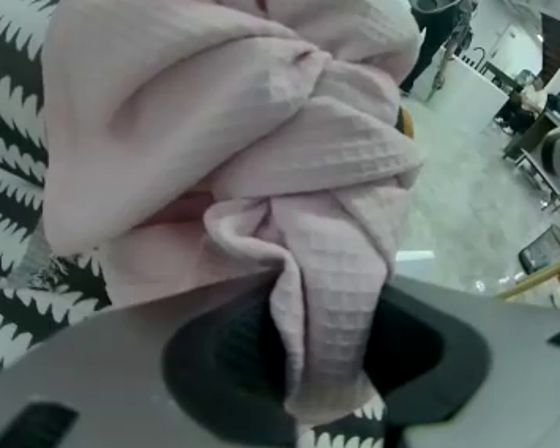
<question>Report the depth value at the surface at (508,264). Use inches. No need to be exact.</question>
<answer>38 in</answer>
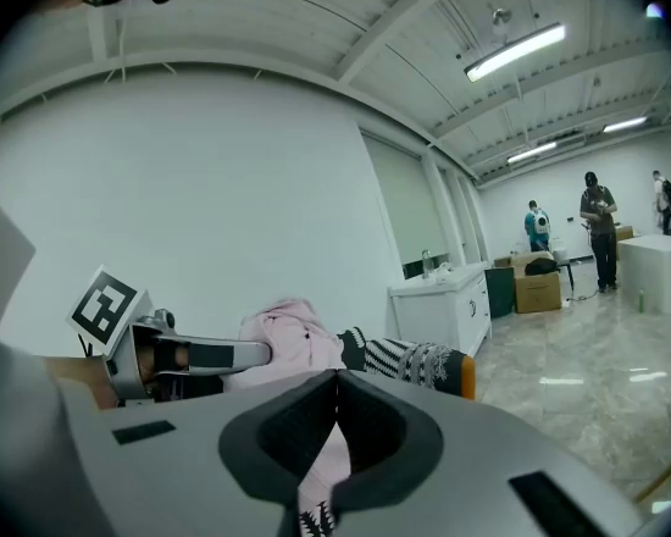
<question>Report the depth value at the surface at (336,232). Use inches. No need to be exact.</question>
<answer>46 in</answer>
